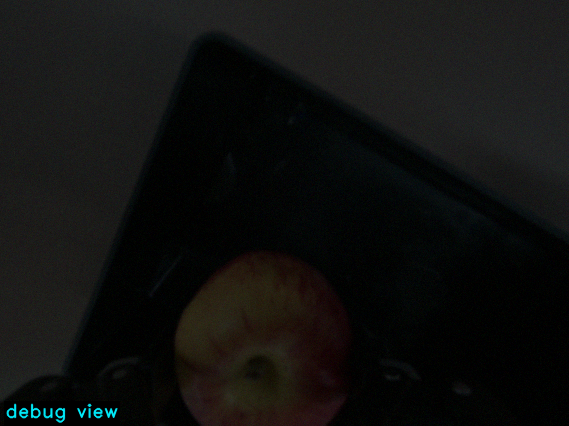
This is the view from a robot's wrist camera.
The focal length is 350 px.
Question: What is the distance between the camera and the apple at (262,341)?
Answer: Approximately 11.8 cm

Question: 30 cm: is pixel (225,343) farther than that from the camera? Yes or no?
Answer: No

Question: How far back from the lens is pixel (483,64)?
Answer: Approximately 23.9 cm

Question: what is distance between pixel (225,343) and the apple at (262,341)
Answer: Approximately 1.3 cm

